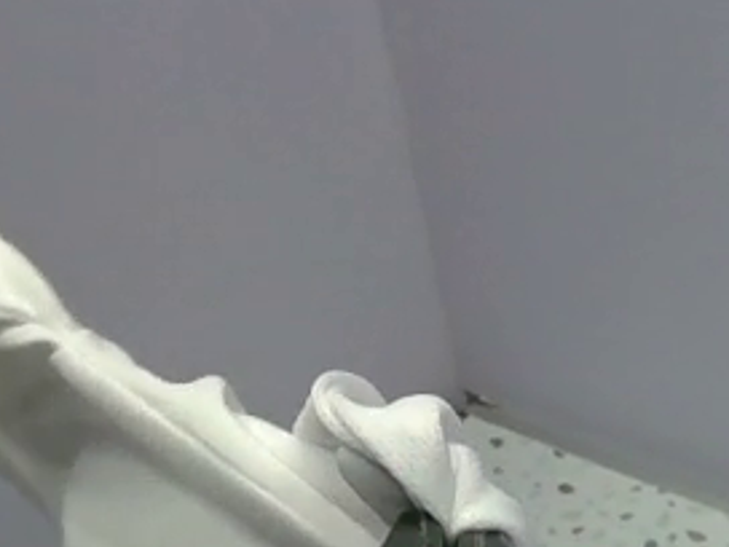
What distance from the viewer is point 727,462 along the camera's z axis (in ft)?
3.18

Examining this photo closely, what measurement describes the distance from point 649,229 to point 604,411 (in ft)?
0.78

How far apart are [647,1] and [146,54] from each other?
15.93 inches

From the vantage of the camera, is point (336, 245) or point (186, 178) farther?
point (336, 245)

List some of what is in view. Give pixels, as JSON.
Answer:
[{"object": "white t-shirt", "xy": [387, 443]}]

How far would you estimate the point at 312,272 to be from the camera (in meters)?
1.07

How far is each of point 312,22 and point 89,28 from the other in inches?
8.67

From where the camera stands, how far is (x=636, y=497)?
999mm

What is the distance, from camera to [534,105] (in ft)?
3.15

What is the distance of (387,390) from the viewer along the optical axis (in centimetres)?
117.3

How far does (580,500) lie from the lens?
3.335 feet

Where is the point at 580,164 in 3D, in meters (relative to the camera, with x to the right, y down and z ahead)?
(0.194, -0.095, 0.948)

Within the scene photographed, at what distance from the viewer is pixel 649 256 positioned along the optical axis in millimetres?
931

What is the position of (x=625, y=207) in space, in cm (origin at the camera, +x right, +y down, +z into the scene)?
(23.2, -5.7, 93.1)

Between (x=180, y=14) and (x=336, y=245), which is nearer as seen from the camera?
(x=180, y=14)

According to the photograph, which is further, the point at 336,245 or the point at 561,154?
the point at 336,245

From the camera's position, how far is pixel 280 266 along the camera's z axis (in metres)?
1.04

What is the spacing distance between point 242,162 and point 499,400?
0.41 metres
